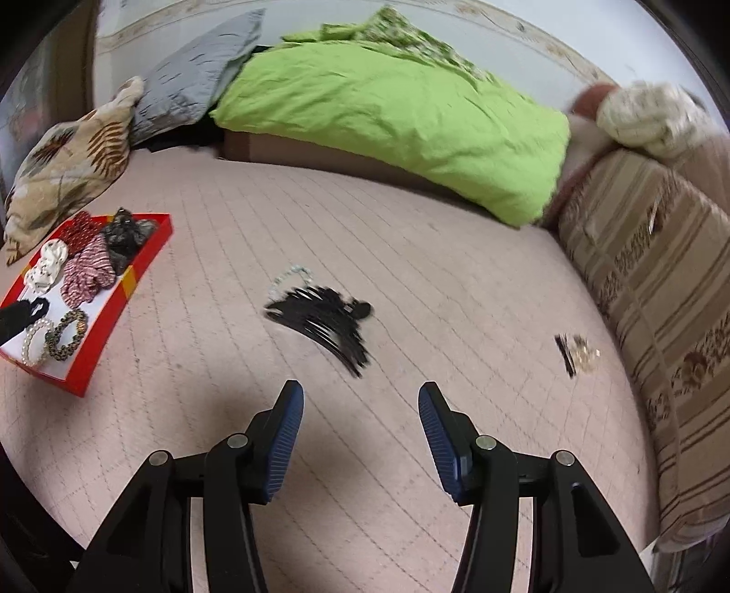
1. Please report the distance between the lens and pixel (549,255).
~47.5 cm
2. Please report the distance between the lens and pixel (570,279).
~43.5 cm
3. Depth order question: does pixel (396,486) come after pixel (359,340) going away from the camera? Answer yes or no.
No
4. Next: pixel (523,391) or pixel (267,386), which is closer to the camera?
Pixel (267,386)
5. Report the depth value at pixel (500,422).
~22.7 cm
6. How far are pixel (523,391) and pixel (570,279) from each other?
~33.6 cm
